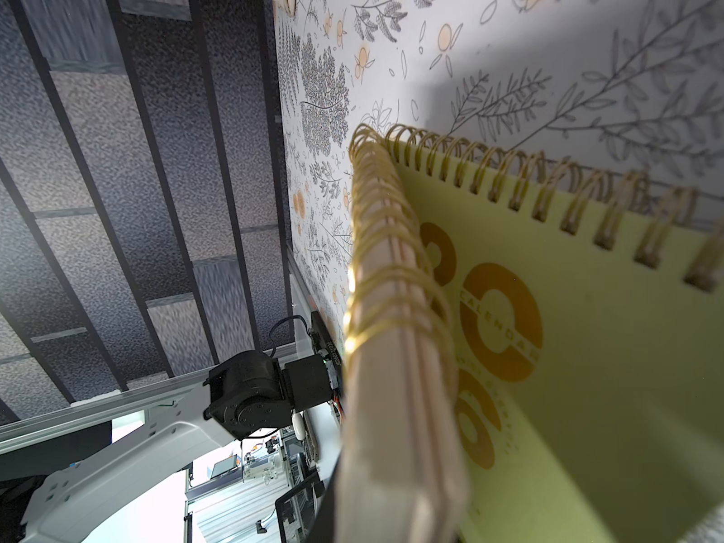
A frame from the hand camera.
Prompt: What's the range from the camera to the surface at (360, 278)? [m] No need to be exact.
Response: 0.08

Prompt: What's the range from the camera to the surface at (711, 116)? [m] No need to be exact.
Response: 0.06

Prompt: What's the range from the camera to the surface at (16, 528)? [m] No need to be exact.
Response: 0.30

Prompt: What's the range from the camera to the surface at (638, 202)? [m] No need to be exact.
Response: 0.08

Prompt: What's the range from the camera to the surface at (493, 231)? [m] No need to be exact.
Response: 0.09

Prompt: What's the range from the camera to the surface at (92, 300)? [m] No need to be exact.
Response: 0.55

